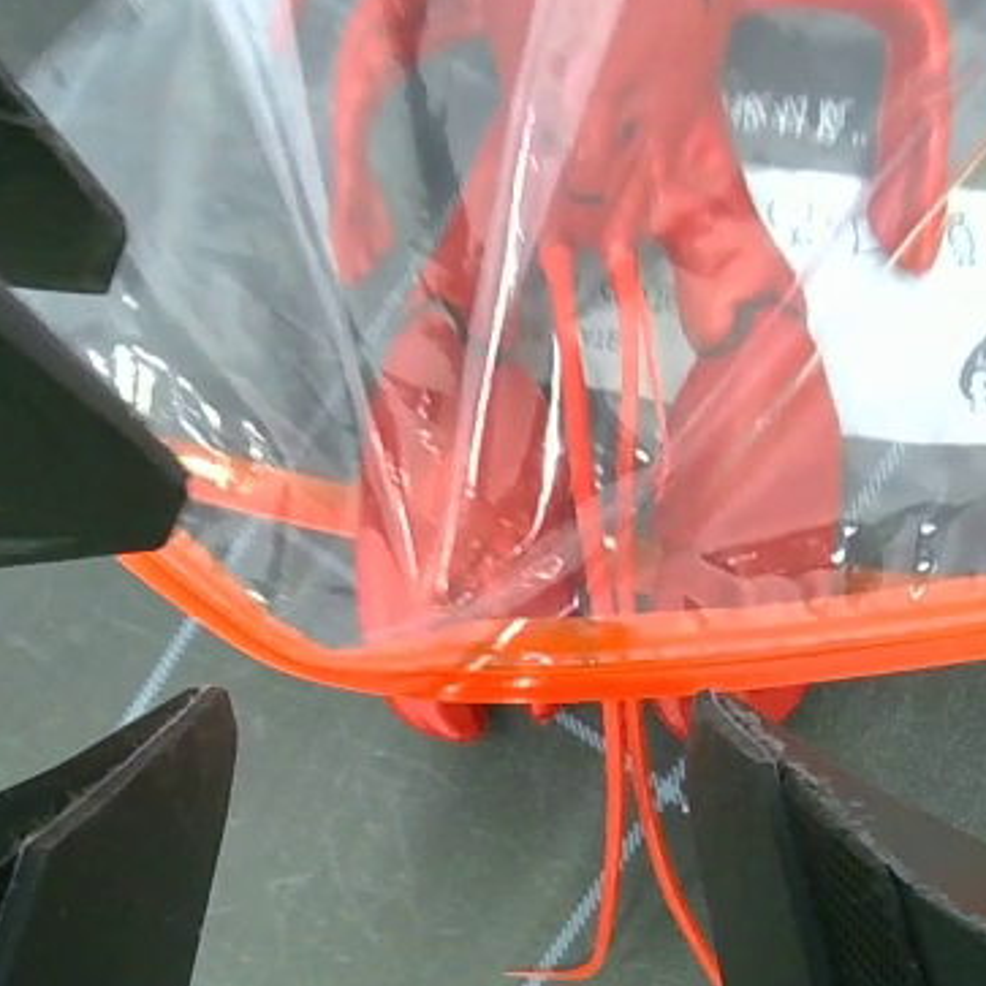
If the hand keeps moving straight where it points, how far until the fingertips are level with the glossy red plastic toy lobster, in centimeters? Leave out the unit. 11.1
How far must the arm move sideways so the gripper is aligned with the glossy red plastic toy lobster, in centimeters? 2.8 right
